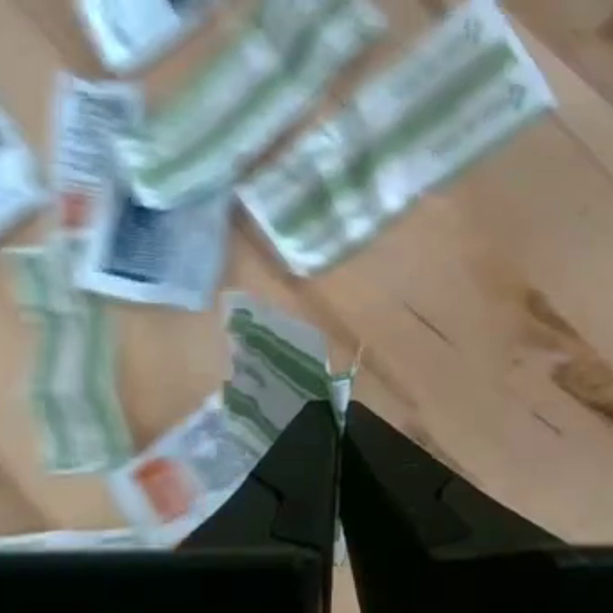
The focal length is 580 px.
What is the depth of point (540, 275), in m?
0.152
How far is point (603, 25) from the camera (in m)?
0.143
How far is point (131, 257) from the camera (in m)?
0.183
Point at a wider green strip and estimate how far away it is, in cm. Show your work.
Pixel: (492, 63)
Opposite edges: (279, 233), (512, 50)
Span in the image = √((512 - 279)² + (233 - 50)²) = 296 px
Real span ≈ 7.7 cm
Depth = focal length × real span / span in the image = 580 × 7.7 / 296 = 15.1 cm
